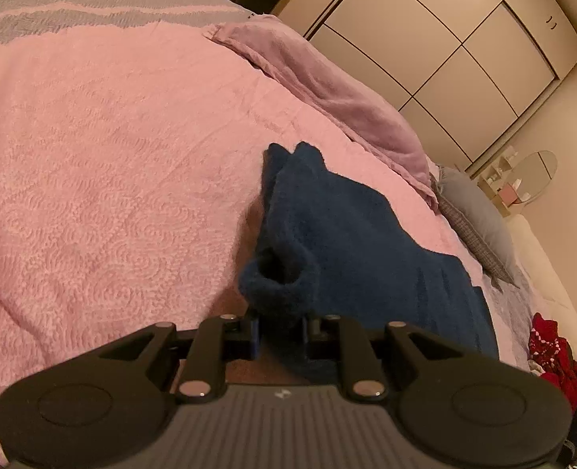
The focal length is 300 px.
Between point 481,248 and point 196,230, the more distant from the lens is point 481,248.
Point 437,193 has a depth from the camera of 30.7in.
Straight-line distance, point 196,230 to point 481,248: 33.5in.
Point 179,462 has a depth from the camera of 1.5in.
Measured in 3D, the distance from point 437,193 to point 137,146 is 31.2in.
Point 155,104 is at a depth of 10.5in.
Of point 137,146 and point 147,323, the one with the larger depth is point 137,146.
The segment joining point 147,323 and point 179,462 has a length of 4.3in.
